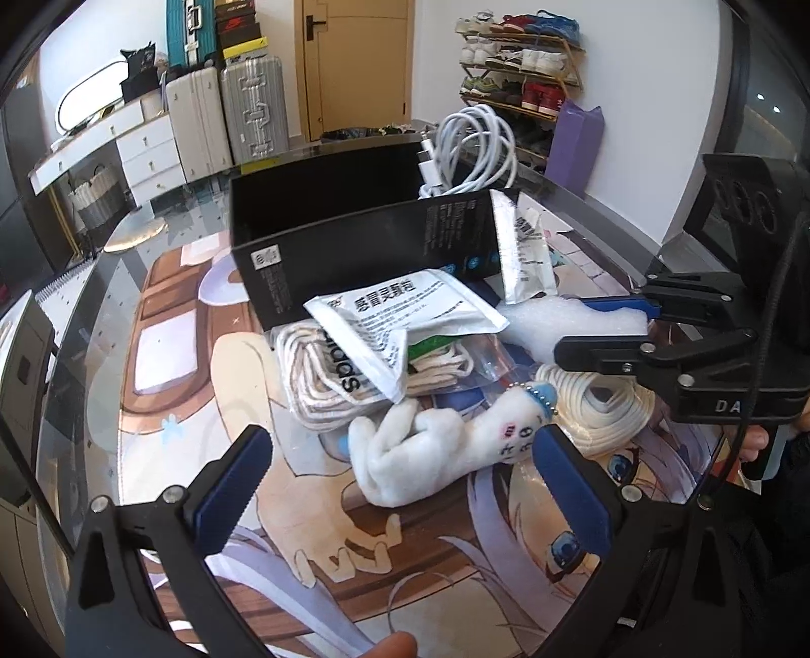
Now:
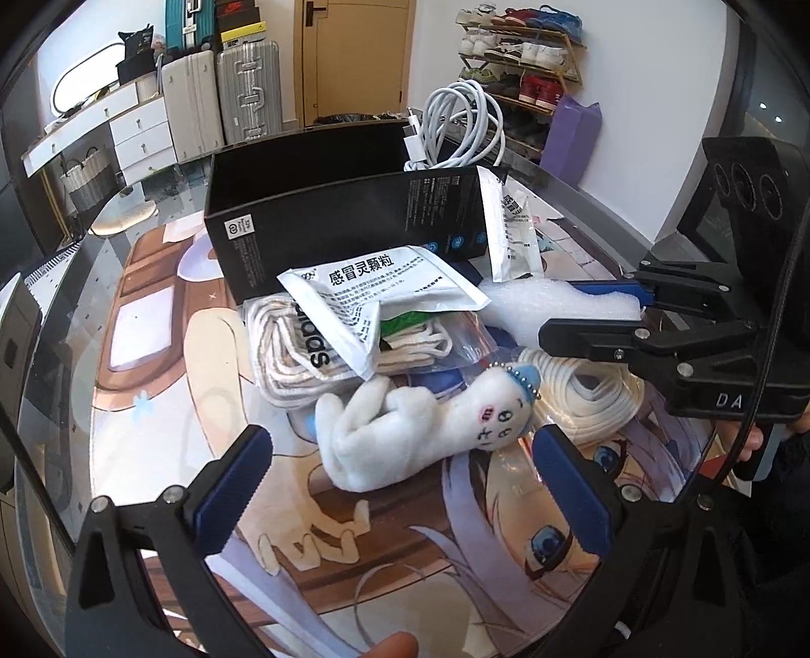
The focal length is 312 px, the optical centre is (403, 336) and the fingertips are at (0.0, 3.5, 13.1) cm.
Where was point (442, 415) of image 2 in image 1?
[467, 434]
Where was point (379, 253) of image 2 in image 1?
[402, 278]
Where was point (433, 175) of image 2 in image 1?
[450, 201]
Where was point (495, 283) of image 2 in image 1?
[511, 304]
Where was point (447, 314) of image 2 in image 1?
[469, 336]
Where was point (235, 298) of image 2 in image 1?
[262, 324]
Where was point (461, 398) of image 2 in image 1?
[485, 416]
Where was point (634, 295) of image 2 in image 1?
[641, 310]
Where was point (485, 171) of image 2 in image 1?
[498, 195]
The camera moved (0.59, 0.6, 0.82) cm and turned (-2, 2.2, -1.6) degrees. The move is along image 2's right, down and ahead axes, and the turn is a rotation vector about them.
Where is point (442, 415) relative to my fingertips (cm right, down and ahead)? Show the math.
Match in image 1: (467, 434)
Lens distortion: too large to triangulate
Depth ≈ 11.2 cm
Right of the camera = (x - centre x) * depth / focal length = (442 - 403) * 11.2 / 312 = 1.4 cm
Down from the camera = (y - centre y) * depth / focal length = (415 - 336) * 11.2 / 312 = 2.8 cm
Offset = (right, down, depth) - fingertips = (1.4, 2.8, 11.2) - (0.0, 3.5, 13.1) = (1.4, -0.7, -1.9) cm
Between the fingers? maybe
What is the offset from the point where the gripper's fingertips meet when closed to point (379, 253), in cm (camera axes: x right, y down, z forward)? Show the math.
Match in image 1: (402, 278)
Lens distortion: too large to triangulate
Depth ≈ 16.1 cm
Right of the camera = (x - centre x) * depth / focal length = (379 - 403) * 16.1 / 312 = -1.2 cm
Down from the camera = (y - centre y) * depth / focal length = (253 - 336) * 16.1 / 312 = -4.3 cm
Offset = (right, down, depth) - fingertips = (-1.2, -4.3, 16.1) - (0.0, 3.5, 13.1) = (-1.2, -7.8, 3.0) cm
Between the fingers? no
